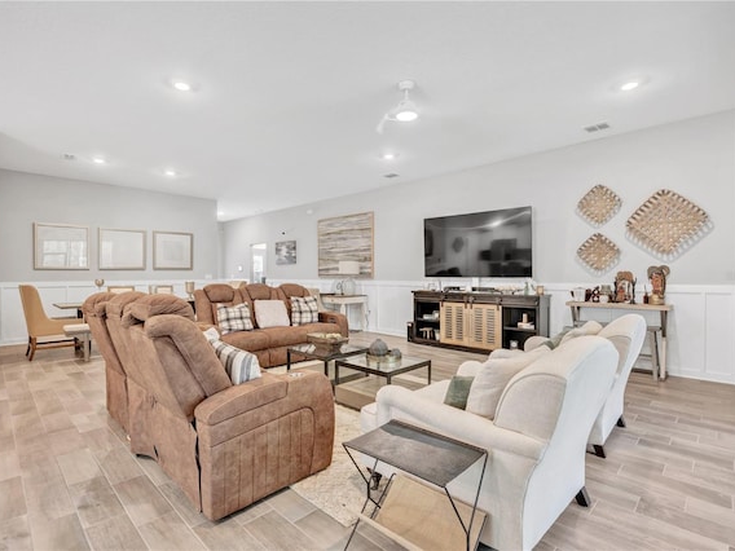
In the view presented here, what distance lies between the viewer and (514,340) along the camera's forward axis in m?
5.43

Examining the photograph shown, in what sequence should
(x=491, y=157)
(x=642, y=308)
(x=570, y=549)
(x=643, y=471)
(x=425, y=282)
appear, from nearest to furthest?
(x=570, y=549), (x=643, y=471), (x=642, y=308), (x=491, y=157), (x=425, y=282)

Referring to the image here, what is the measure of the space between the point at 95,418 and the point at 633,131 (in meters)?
6.15

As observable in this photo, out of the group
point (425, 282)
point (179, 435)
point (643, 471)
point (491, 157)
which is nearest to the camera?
point (179, 435)

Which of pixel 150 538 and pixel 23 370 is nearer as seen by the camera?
pixel 150 538

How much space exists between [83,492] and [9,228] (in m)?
6.13

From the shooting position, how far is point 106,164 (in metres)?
5.78

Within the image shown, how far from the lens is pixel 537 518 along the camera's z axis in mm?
1551

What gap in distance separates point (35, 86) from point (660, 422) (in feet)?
19.3

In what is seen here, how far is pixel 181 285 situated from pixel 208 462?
689 centimetres

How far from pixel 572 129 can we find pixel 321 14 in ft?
10.9

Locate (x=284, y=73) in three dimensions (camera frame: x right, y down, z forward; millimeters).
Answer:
(-678, -1638, 3157)

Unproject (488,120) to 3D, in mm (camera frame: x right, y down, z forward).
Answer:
(1286, -1648, 4212)

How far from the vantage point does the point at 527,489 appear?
144cm

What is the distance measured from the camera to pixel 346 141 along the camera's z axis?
482cm

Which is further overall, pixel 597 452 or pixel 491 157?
pixel 491 157

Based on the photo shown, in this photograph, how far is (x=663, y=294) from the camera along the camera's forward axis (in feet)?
14.3

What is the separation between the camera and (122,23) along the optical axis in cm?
250

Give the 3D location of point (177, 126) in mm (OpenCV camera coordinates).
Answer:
(-2082, -1639, 4252)

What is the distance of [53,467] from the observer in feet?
7.70

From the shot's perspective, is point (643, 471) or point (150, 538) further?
point (643, 471)

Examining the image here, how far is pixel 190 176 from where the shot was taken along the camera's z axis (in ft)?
21.2

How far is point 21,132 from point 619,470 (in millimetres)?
6528
